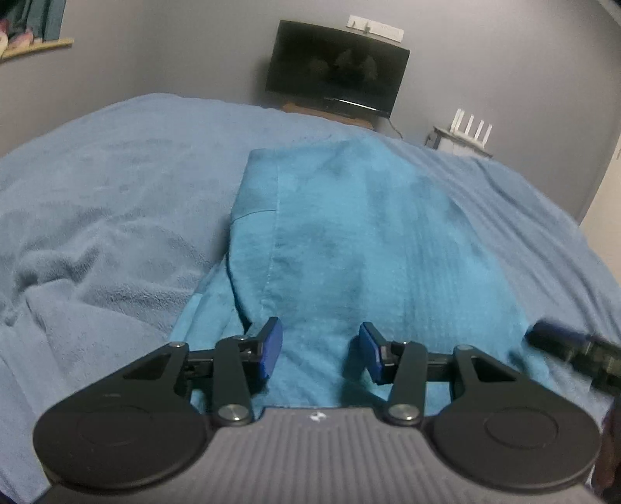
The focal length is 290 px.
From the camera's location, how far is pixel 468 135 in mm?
1616

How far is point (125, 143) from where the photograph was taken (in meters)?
0.46

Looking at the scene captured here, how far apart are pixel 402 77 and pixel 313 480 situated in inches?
71.46

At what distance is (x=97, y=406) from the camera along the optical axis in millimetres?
49

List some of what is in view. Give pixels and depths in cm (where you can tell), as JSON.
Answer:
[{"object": "TV", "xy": [337, 69], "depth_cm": 140.0}, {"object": "bed blanket", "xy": [117, 186], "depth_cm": 33.8}, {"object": "teal cloth", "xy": [361, 232]}, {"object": "white router", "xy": [466, 137], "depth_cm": 159.3}]

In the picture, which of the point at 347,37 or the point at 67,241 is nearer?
the point at 67,241

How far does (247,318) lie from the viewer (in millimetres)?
149

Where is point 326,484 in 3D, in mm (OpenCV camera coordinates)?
(2, 40, 40)

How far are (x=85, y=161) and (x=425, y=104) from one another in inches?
71.81

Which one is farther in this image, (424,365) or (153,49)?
(153,49)

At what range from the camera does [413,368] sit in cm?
8.2

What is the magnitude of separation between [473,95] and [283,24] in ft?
4.18

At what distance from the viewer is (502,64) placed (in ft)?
4.24

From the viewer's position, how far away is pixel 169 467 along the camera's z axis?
3.8cm

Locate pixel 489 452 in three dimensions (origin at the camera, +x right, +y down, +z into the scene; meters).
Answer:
(0.035, 0.039, 0.040)

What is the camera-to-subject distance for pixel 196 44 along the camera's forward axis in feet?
4.62

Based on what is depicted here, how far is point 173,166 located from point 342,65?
4.635 ft
